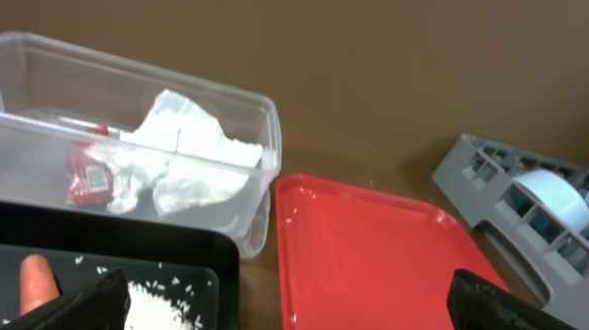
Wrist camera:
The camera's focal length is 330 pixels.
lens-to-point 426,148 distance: 672 millimeters
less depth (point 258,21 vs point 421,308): Point 421,308
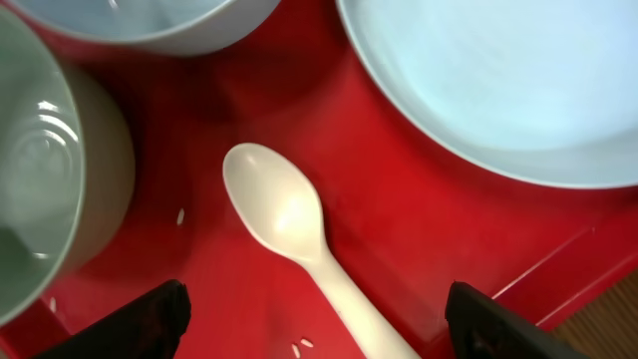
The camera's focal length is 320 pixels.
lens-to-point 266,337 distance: 148 millimeters
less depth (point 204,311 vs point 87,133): Point 87,133
